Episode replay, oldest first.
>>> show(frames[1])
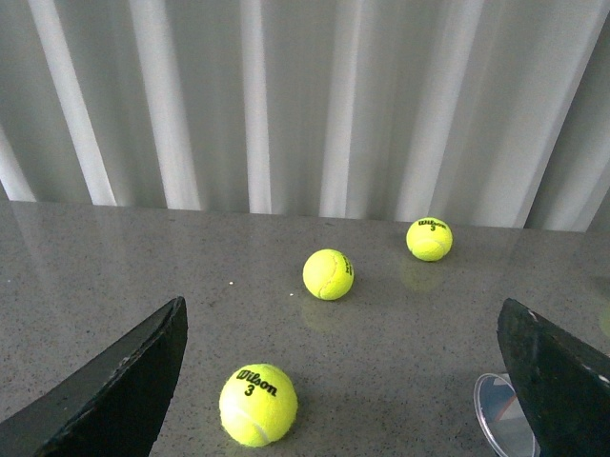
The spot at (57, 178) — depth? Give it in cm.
72.2

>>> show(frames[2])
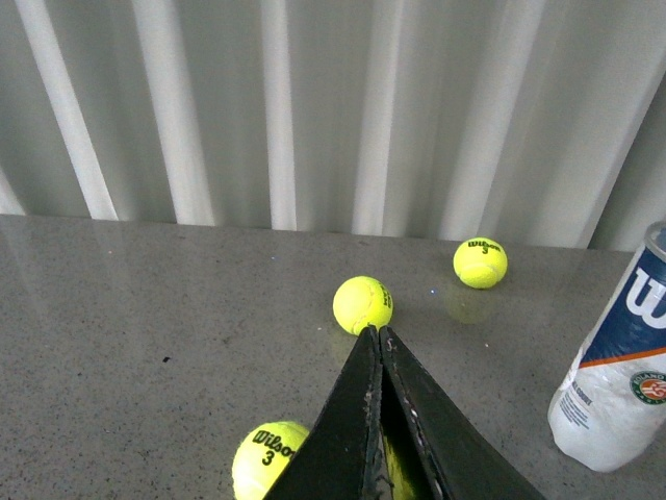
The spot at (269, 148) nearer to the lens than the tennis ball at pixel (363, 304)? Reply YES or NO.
NO

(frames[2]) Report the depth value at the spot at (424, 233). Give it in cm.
70.2

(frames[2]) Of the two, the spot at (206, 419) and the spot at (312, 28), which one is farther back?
spot at (312, 28)

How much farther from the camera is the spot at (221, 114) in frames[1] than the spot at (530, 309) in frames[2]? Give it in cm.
10.4

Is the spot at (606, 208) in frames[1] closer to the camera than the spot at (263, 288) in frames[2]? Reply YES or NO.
NO

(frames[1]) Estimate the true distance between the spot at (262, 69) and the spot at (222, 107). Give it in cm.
11.0

